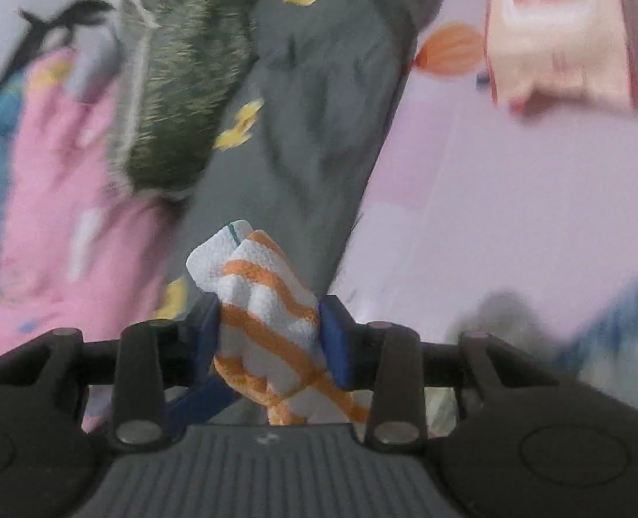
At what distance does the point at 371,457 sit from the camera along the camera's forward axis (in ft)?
0.190

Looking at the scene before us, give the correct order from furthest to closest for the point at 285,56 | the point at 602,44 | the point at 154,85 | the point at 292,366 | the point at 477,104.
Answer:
the point at 154,85
the point at 285,56
the point at 477,104
the point at 602,44
the point at 292,366

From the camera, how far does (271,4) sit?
0.576 meters

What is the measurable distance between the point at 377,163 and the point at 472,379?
1.012ft

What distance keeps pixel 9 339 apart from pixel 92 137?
16.67 inches

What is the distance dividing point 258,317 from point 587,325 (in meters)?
0.211

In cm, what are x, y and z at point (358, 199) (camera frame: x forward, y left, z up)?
(36.1, -3.3, 5.0)

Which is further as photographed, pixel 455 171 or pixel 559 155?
pixel 455 171

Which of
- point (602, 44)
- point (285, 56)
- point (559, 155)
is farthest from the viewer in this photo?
point (285, 56)

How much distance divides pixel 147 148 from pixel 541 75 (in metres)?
0.415

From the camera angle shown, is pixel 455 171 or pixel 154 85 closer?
pixel 455 171

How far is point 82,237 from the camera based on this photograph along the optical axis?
49.6 centimetres

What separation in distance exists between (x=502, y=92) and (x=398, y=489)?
0.926 feet

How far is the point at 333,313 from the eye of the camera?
116mm

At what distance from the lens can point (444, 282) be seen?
30.2cm

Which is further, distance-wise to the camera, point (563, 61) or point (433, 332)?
point (433, 332)

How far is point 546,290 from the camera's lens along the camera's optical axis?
0.253m

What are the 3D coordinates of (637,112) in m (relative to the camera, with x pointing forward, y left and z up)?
(0.230, -0.224, 0.090)

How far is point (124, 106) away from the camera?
53.6cm

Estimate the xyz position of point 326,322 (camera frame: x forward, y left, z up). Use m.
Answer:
(0.118, -0.002, -0.017)

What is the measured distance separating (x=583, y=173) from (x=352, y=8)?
259 millimetres

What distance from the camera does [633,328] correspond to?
203 mm

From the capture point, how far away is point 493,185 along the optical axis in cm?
29.6
